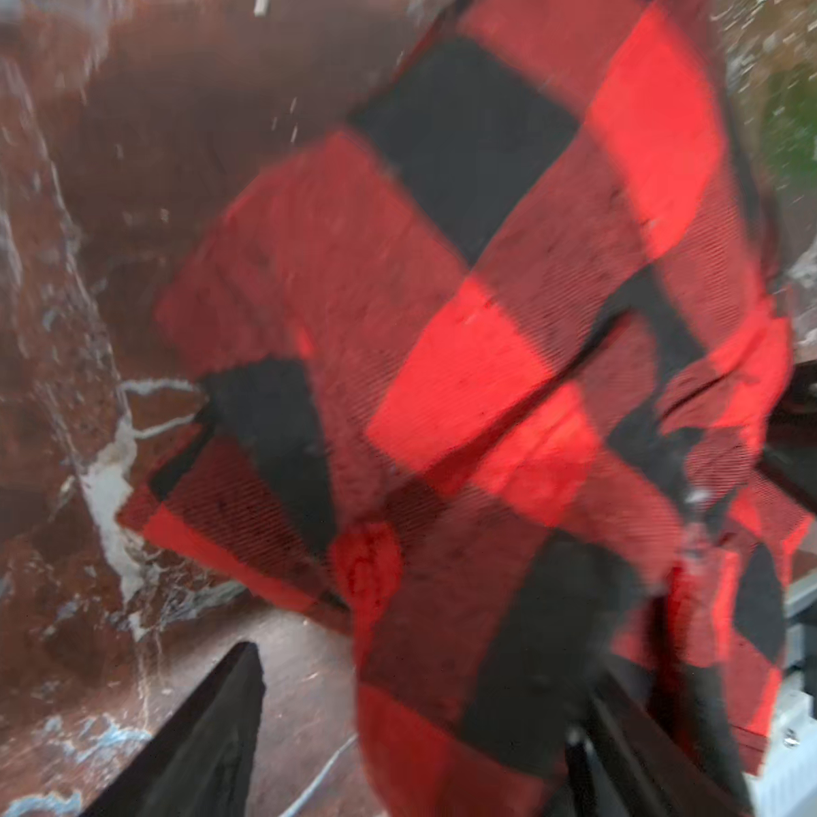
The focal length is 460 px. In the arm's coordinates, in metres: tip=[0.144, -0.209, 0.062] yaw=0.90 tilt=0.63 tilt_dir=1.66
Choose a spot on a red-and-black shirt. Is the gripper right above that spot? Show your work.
Red-and-black shirt: pixel (465, 355)
Spot straight below the gripper: (320, 573)
Gap right in the image: about 0.010 m
Gap up in the image: about 0.060 m
Image right, in the arm's axes = (cos(yaw), sin(yaw)) = (cos(0.90), sin(0.90)) = (0.622, 0.783)
Image up, in the arm's axes = (-sin(yaw), cos(yaw)) = (-0.783, 0.622)
Move = gap right * image right + gap up * image up = 0.010 * (0.622, 0.783) + 0.060 * (-0.783, 0.622) = (-0.041, 0.045) m
Goal = tip + move = (0.144, -0.209) + (-0.041, 0.045) = (0.103, -0.164) m
Distance to move = sqrt((-0.041)^2 + 0.045^2) = 0.061 m
Lined up (within 0.02 m)? 0.061 >= 0.02, so no
